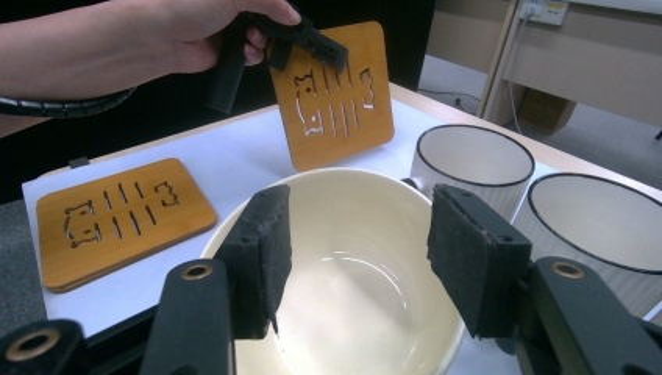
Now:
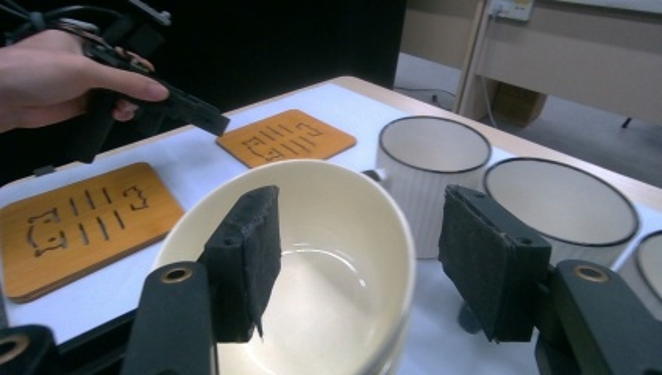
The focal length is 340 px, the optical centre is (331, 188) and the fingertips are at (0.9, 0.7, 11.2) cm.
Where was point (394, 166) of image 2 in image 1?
[433, 176]
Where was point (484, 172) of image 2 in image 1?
[528, 187]
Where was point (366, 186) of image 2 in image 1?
[402, 194]
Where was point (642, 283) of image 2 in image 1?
out of view
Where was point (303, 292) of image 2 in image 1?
[339, 302]
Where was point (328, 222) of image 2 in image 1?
[369, 232]
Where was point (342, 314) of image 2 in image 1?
[379, 327]
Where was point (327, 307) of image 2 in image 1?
[363, 318]
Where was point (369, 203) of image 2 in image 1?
[406, 212]
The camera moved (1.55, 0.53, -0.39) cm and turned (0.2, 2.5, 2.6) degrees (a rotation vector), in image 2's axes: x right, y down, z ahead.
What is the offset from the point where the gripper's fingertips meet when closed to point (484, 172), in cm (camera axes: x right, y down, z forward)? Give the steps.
Match in image 1: (528, 187)
Lens distortion: small
With the camera's turn undone = (528, 187) rotated by (-0.2, -2.5, -2.6) degrees = (508, 180)
Disparity in x = 508 - 484 = 24 px
Pixels from centre = 508 - 331 = 177 px
Depth = (focal length × move right - pixels from centre × move ahead) / disparity = (340 × 1.55 - 177 × (-0.39)) / 24 = (527 - (-69.03)) / 24 = 596.03 / 24 = 24.8 cm
Right of the camera ≈ 11.3 cm
Down from the camera ≈ -1.1 cm
Offset = (right, down, depth) - fingertips = (11.3, -1.1, 24.8) - (0.9, 0.7, 11.2) = (10.4, -1.8, 13.6) cm
Between the fingers? no
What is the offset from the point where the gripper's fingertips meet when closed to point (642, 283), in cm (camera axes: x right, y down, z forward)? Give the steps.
Match in image 1: out of view, so can't triangulate
Depth ≈ 16.2 cm
Right of the camera ≈ 15.0 cm
Down from the camera ≈ 4.6 cm
Offset = (right, down, depth) - fingertips = (15.0, 4.6, 16.2) - (0.9, 0.7, 11.2) = (14.1, 3.9, 5.0) cm
Between the fingers? no
